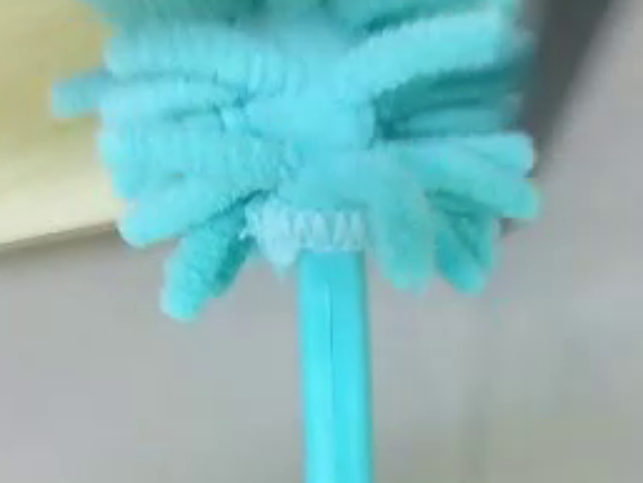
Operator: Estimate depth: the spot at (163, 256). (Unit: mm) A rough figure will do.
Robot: 387 mm
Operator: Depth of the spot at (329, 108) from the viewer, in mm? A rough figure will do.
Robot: 128 mm
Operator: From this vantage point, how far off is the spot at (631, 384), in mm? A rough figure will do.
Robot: 339 mm
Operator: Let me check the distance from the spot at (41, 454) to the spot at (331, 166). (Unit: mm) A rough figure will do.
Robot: 316 mm
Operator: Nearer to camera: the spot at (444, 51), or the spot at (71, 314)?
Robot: the spot at (444, 51)
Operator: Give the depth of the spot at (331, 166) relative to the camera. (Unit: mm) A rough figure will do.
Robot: 127 mm
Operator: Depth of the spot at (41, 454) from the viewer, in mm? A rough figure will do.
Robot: 395 mm
